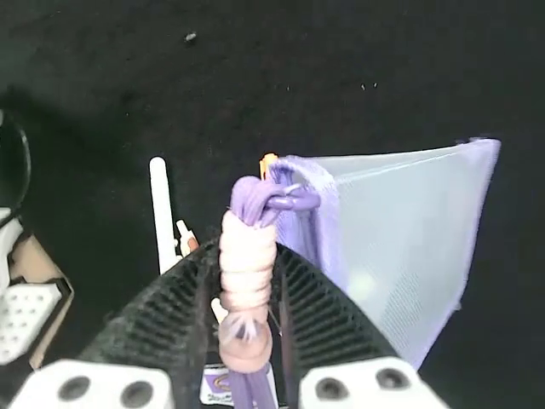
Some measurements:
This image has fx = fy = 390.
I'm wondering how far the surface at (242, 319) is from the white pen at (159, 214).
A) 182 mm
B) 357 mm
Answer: A) 182 mm
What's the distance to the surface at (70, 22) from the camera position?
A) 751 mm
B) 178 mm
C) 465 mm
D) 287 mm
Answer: D) 287 mm
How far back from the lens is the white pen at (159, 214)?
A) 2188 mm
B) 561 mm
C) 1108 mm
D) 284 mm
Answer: D) 284 mm
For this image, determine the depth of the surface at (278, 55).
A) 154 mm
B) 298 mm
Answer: B) 298 mm
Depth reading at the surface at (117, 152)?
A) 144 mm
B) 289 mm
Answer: B) 289 mm
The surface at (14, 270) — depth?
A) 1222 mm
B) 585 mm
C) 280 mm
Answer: C) 280 mm
